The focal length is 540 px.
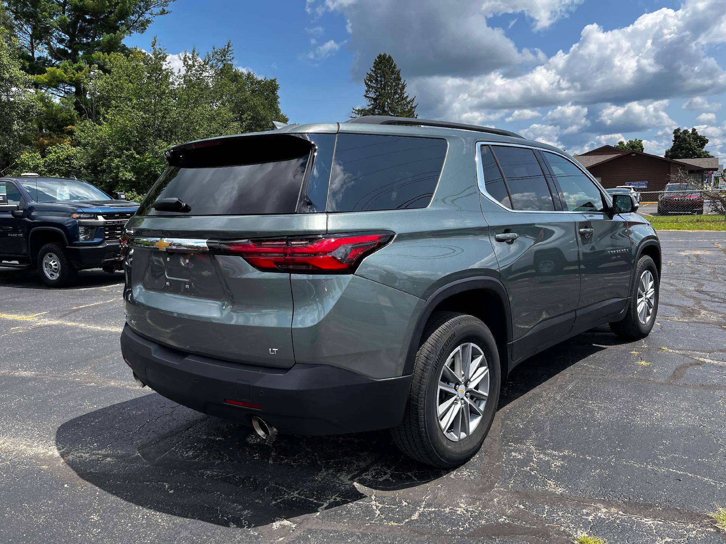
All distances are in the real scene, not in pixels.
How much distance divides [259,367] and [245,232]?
0.61 metres

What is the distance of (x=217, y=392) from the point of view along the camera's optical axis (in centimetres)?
253

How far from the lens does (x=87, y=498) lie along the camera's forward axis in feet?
9.13

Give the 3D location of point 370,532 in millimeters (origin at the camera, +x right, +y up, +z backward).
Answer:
(33, -1173, -2443)

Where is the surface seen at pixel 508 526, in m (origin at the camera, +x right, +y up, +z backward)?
(0.66, -1.15, -2.45)

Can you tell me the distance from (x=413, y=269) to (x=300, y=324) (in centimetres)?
62

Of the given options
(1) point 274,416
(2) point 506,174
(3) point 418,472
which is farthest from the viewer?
(2) point 506,174

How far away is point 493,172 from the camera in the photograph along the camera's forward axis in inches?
136

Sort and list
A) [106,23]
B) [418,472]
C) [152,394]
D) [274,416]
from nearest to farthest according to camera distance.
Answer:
[274,416] < [418,472] < [152,394] < [106,23]

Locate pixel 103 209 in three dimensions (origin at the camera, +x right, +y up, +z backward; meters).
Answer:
(-4.37, 1.06, -9.12)

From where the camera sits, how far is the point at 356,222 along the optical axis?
246 cm

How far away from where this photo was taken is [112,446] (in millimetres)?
3389

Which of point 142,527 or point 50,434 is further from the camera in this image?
point 50,434

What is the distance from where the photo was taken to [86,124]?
2209cm

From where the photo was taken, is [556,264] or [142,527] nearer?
[142,527]

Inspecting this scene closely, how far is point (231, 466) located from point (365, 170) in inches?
71.8

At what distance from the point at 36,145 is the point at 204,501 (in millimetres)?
33085

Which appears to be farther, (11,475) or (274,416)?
(11,475)

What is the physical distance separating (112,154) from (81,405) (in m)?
17.6

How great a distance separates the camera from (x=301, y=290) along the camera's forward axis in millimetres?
2354

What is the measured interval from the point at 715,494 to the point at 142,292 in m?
3.15

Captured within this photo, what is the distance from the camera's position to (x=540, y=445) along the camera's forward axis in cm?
324

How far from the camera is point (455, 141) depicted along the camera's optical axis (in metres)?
3.25
